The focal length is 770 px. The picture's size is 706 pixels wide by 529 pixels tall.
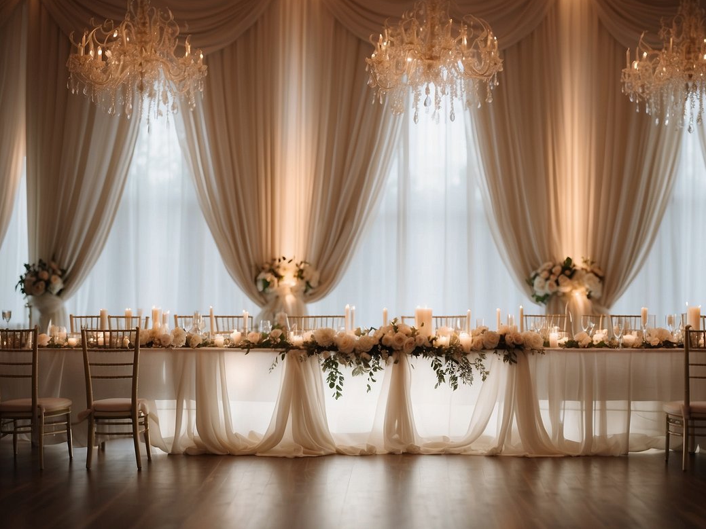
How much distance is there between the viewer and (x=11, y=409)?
6.19 meters

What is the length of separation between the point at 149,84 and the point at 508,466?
15.1 ft

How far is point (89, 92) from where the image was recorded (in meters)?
7.21

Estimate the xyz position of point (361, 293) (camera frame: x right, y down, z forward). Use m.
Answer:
(0.11, 0.35, 9.50)

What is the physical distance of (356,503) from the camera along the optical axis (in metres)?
5.04

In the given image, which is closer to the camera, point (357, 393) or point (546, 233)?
point (357, 393)

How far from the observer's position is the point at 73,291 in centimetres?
939

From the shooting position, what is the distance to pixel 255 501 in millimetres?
5083

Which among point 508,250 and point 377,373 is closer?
point 377,373

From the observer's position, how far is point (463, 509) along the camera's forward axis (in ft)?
16.0

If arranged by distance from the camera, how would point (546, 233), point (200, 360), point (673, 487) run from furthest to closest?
point (546, 233) > point (200, 360) > point (673, 487)

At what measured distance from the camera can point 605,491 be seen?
5.34m

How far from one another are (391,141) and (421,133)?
0.48 metres

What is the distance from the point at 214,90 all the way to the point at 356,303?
3.14 m

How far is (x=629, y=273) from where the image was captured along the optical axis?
901cm

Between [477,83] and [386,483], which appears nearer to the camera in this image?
[386,483]

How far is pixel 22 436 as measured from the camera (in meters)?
7.39

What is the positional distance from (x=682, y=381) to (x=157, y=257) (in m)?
6.25

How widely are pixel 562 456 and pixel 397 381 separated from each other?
1.54 m

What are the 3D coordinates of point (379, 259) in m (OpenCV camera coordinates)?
(0.33, -0.07, 9.52)

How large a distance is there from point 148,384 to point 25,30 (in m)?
5.52

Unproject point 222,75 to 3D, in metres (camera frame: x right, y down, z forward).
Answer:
(-1.60, -2.32, 9.43)

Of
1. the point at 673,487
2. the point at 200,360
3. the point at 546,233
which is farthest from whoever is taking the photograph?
the point at 546,233
